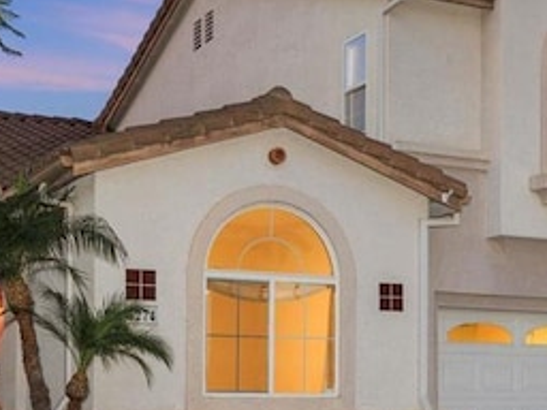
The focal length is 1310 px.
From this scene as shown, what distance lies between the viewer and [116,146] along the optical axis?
500 inches

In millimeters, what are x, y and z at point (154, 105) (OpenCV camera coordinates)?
(-1855, -1557, 21014)

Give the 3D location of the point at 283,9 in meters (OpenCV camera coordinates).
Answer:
(0.13, -2.53, 17.25)

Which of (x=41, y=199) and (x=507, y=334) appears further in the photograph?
(x=507, y=334)

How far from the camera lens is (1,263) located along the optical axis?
11987mm

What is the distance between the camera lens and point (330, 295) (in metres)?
13.8

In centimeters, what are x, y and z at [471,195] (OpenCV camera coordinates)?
(239, -12, 1577)

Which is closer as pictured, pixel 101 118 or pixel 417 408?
pixel 417 408

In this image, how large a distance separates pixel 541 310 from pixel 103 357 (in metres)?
6.47

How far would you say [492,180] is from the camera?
15.7 meters

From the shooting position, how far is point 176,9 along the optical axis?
19.9m

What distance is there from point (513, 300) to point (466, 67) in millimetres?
2944

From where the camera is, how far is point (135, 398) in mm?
12919

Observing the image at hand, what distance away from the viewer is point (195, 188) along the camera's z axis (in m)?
13.3

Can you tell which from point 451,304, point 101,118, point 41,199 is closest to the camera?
point 41,199

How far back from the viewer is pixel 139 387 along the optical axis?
1295 centimetres

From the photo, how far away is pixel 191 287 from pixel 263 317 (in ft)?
3.07

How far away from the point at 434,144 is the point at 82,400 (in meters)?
5.58

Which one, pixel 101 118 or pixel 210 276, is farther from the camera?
pixel 101 118

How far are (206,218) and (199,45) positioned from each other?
6.53 meters

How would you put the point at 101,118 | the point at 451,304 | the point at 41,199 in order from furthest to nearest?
the point at 101,118, the point at 451,304, the point at 41,199

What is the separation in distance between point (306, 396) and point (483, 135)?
13.8 ft

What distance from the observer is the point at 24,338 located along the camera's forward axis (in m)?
12.5
